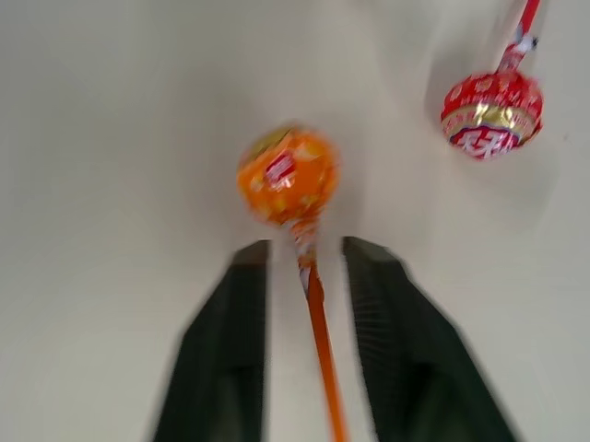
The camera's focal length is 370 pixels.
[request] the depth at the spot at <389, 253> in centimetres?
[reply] 8.3 centimeters
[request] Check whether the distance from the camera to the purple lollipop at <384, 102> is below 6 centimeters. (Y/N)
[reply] This image doesn't seem to have a purple lollipop in it.
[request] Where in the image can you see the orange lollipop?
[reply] <288, 175>
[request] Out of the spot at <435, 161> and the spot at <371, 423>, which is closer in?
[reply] the spot at <371, 423>
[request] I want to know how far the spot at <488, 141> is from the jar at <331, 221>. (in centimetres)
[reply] I don't see a jar.
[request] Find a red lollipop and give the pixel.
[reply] <491, 112>
